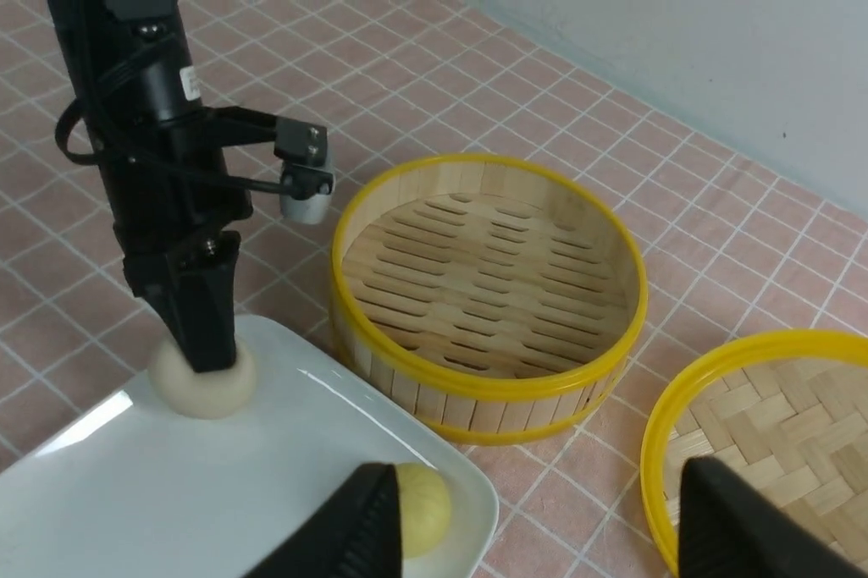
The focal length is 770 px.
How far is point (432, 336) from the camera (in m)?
0.531
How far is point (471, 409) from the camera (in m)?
0.484
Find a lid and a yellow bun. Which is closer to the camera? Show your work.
Lid: at (839, 424), depth ≈ 52.4 cm
Yellow bun: at (425, 493), depth ≈ 43.9 cm
Comparison: 43.9 < 52.4
Closer: yellow bun
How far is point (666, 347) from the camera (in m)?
0.596
